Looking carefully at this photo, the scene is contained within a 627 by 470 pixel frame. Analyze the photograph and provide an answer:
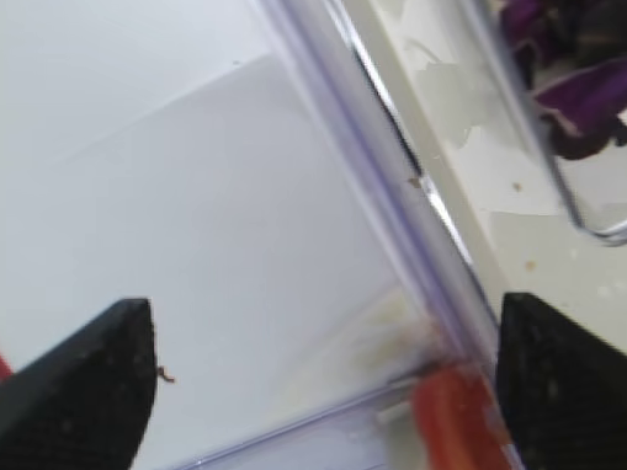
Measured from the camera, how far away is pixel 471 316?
220mm

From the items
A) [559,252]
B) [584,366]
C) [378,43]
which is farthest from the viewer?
[559,252]

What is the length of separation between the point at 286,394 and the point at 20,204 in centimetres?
12.0

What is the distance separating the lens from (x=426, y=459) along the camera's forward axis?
18.6 cm

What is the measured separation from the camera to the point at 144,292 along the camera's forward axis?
225 millimetres

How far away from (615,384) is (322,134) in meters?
0.132

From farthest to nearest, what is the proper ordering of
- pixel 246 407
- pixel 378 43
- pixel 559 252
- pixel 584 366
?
pixel 246 407
pixel 559 252
pixel 378 43
pixel 584 366

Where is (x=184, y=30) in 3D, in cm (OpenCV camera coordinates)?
(-4.1, -6.5, 18.8)

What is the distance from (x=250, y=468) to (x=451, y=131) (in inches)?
6.20

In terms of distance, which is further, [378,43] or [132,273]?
[132,273]

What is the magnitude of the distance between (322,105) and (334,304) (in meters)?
0.073

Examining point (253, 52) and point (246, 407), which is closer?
point (253, 52)

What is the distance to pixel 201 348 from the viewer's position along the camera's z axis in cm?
23.3

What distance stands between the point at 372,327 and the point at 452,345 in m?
0.030

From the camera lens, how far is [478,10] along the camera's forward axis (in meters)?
0.165

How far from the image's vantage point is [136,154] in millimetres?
205

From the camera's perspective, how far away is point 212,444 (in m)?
0.249

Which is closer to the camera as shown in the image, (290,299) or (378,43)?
(378,43)

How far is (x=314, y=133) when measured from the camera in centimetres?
19.8

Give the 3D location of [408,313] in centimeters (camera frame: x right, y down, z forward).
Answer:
(3.5, 2.8, 22.1)

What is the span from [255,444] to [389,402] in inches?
2.27

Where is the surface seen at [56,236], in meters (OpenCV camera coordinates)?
(-0.092, 0.000, 0.219)

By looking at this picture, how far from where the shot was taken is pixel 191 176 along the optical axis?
0.678 ft
